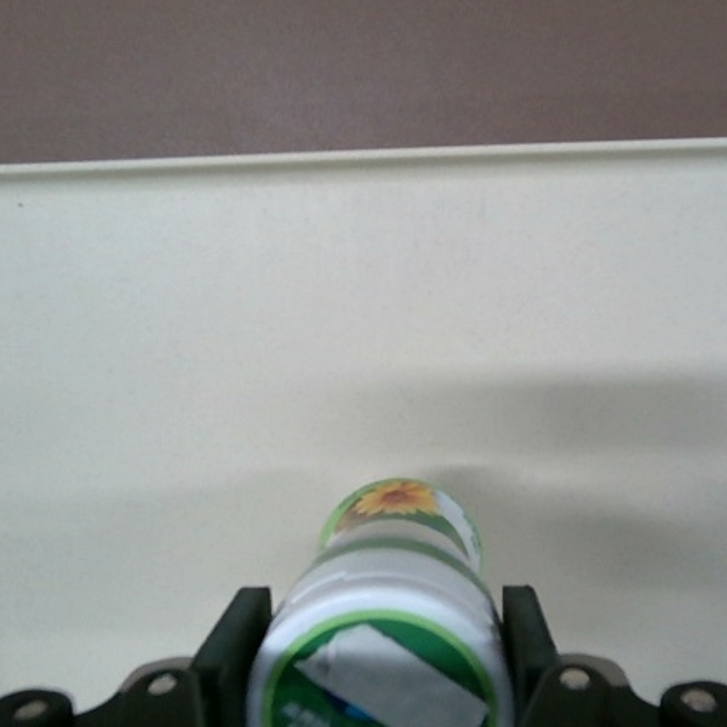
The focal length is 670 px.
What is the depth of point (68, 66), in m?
0.256
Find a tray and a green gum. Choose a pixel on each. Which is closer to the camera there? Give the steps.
Tray: pixel (129, 310), depth ≈ 26.8 cm
Green gum: pixel (380, 694), depth ≈ 12.6 cm
Depths: 12.6 < 26.8
Answer: green gum
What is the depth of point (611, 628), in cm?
28.0
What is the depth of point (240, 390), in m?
0.271
